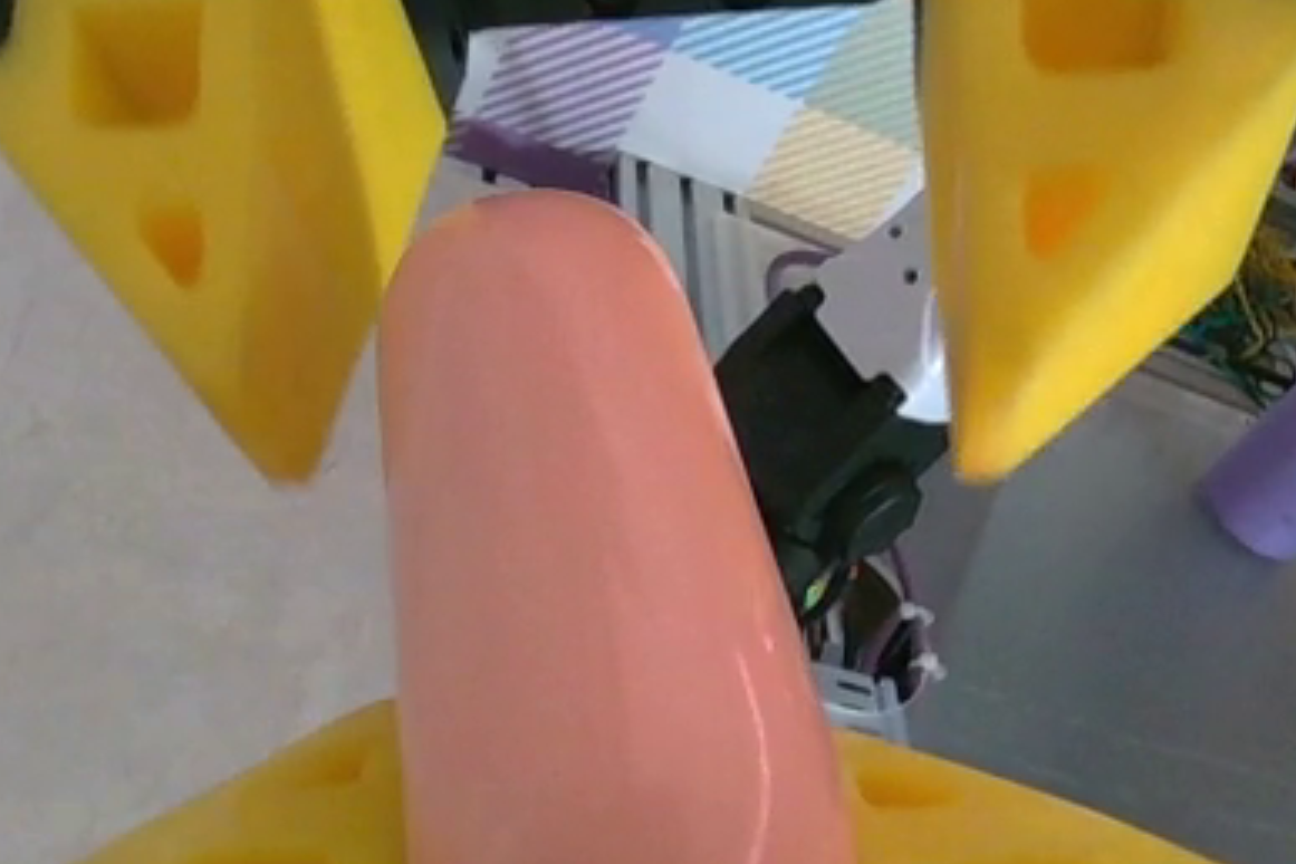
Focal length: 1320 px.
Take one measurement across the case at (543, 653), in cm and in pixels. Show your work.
Physical span ≈ 2.0 cm
Edge pixels: (399, 663), (797, 637)
Apparent span = √((797 − 399)² + (663 − 637)²) = 399 px
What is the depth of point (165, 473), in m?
0.49
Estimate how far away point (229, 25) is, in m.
0.10
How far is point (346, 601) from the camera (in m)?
0.49
